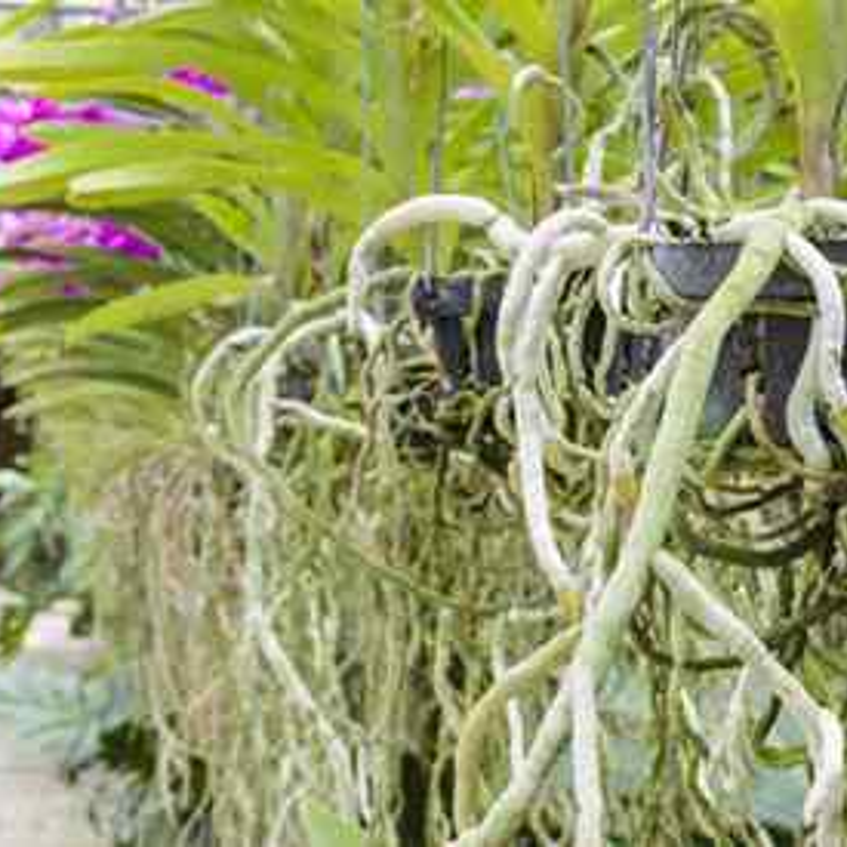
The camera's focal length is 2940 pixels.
Determine whether the strap-shaped leaf near (x=161, y=303) is narrower than 0.04 metres.
Yes
Depth to the strap-shaped leaf near (x=161, y=303), please. A rough figure will do.
2.5 metres
